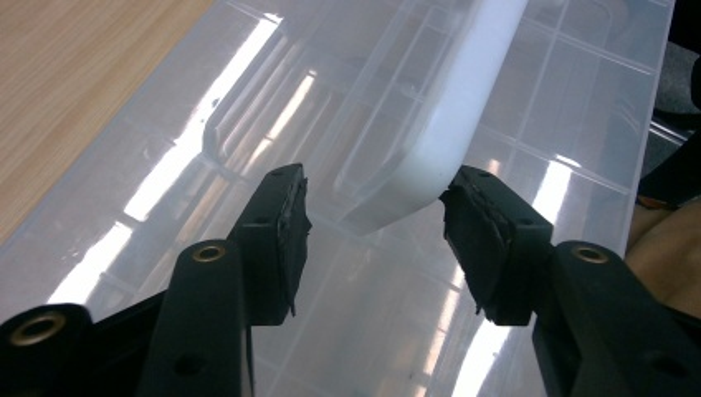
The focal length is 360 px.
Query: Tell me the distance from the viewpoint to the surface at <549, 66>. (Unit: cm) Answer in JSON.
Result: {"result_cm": 37.9}
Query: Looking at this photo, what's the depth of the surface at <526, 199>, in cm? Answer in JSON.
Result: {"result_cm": 32.7}
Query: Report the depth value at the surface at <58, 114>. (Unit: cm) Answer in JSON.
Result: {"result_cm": 31.0}
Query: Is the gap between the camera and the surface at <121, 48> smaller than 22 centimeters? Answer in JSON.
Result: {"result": false}
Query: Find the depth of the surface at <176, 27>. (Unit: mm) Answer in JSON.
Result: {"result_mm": 352}
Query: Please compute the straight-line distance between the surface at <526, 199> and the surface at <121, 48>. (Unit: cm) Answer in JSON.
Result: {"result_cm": 40.5}
